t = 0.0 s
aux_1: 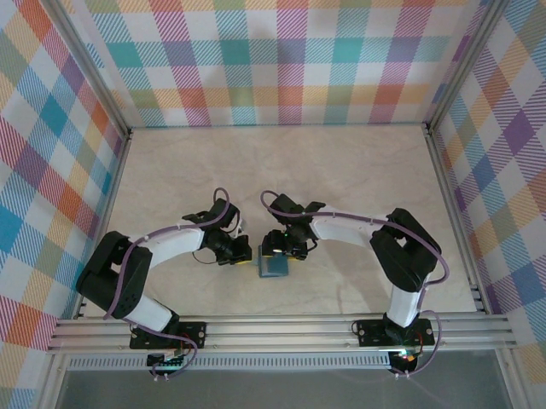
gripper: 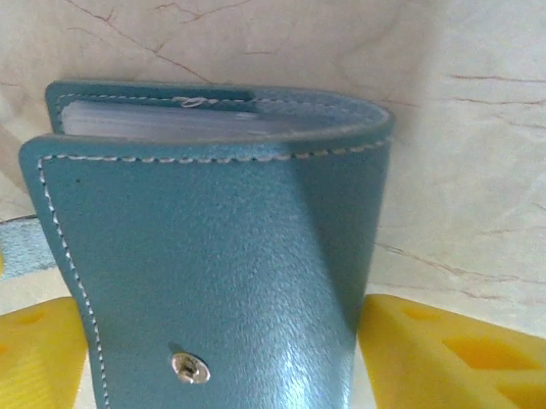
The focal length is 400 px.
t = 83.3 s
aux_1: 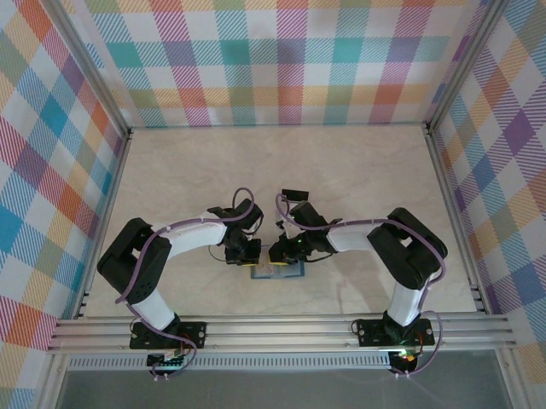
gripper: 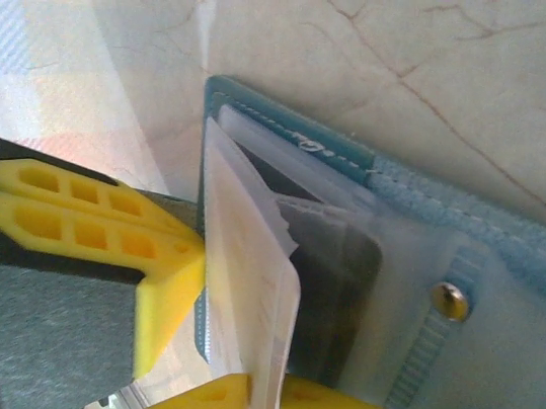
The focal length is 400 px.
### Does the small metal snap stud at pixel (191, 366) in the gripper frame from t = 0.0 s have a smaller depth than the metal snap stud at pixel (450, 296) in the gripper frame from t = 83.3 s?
Nope.

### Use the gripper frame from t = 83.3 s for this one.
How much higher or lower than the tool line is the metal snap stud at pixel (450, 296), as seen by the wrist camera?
3.7 cm up.

